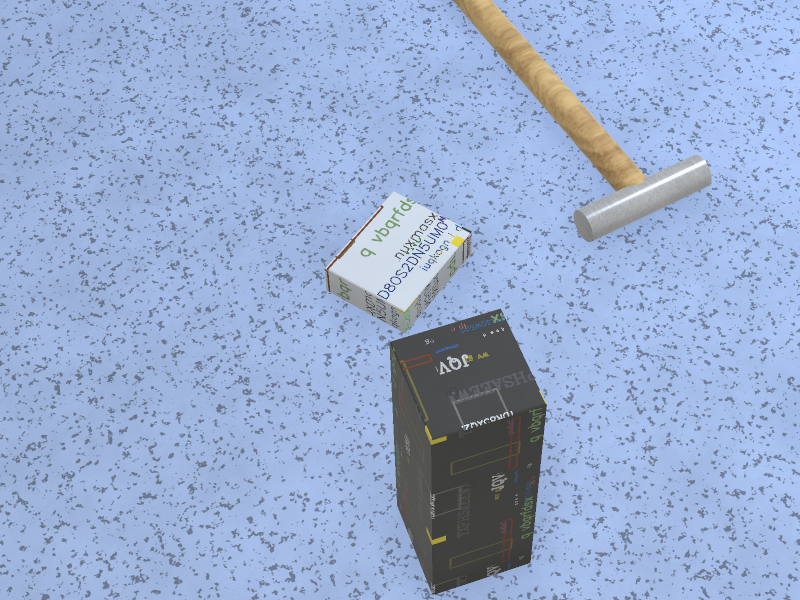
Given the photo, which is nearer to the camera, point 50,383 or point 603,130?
point 50,383

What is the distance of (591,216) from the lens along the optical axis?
1.17 metres

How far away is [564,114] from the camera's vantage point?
48.68 inches

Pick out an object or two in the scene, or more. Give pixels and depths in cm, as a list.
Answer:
- hammer (588, 135): 122.0 cm

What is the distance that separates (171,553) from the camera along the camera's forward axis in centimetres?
103.8

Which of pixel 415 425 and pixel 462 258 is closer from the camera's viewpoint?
pixel 415 425

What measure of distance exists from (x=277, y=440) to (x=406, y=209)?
0.683 ft

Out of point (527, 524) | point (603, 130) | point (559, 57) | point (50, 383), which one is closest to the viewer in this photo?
point (527, 524)

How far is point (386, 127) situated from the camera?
126.1cm

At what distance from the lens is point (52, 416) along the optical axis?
3.623ft

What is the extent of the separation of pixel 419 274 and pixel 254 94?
0.25 meters

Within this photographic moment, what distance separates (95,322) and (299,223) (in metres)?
0.17

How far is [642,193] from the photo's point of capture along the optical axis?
1.18m

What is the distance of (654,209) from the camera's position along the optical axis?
1189mm

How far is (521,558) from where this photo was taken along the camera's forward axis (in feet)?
3.34

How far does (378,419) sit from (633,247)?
246mm

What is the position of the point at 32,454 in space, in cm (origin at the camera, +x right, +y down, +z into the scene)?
(-25.8, 10.8, 108.6)

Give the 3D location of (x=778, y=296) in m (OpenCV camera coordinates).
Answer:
(0.282, -0.003, 1.153)
